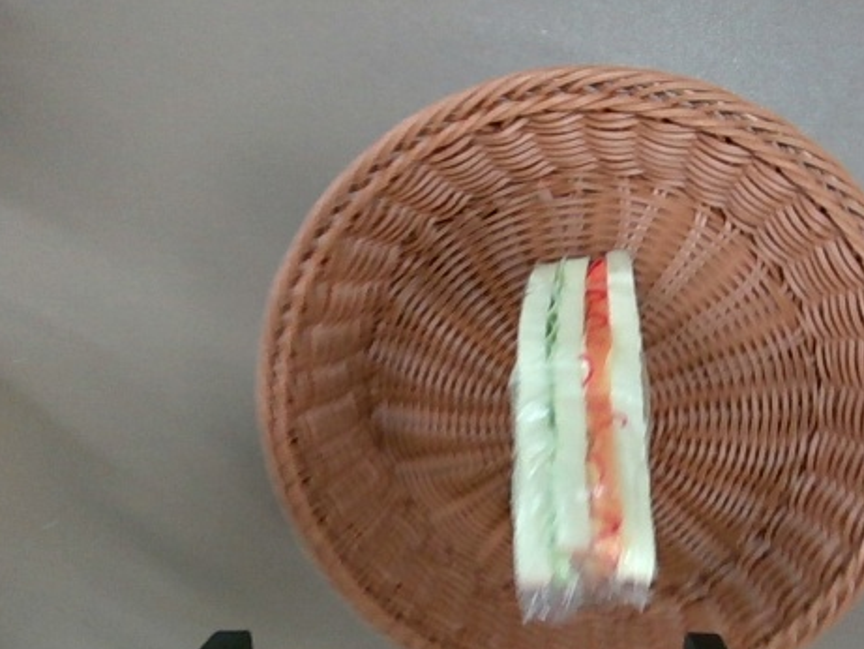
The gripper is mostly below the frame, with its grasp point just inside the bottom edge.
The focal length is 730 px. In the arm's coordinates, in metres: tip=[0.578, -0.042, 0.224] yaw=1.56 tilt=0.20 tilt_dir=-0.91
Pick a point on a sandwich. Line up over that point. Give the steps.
Sandwich: pixel (581, 437)
Going straight down, the gripper lands at: (541, 465)
Error right in the image ~ 0.014 m
Error up in the image ~ 0.008 m
Image right, in the arm's axes = (cos(yaw), sin(yaw)) = (cos(1.56), sin(1.56)) = (0.011, 1.000)
Image up, in the arm's axes = (-sin(yaw), cos(yaw)) = (-1.000, 0.011)
Move = error right * image right + error up * image up = 0.014 * (0.011, 1.000) + 0.008 * (-1.000, 0.011) = (-0.008, 0.014) m
New position = tip + move = (0.578, -0.042) + (-0.008, 0.014) = (0.570, -0.028) m
Distance to move = sqrt((-0.008)**2 + 0.014**2) = 0.016 m
Already lined up (within 0.02 m)? 0.016 < 0.02, so yes
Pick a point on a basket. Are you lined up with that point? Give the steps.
Basket: pixel (373, 421)
Going straight down, the gripper lands at: (541, 465)
Error right in the image ~ -0.101 m
Error up in the image ~ -0.017 m, after correcting for the viewing angle (in raw pixels, the point is above the landing spot)
Image right, in the arm's axes = (cos(yaw), sin(yaw)) = (cos(1.56), sin(1.56)) = (0.011, 1.000)
Image up, in the arm's axes = (-sin(yaw), cos(yaw)) = (-1.000, 0.011)
Move = error right * image right + error up * image up = -0.101 * (0.011, 1.000) + (-0.017) * (-1.000, 0.011) = (0.016, -0.101) m
New position = tip + move = (0.578, -0.042) + (0.016, -0.101) = (0.594, -0.143) m
Distance to move = sqrt(0.016**2 + (-0.101)**2) = 0.102 m
Lined up (within 0.02 m)? 0.102 >= 0.02, so no
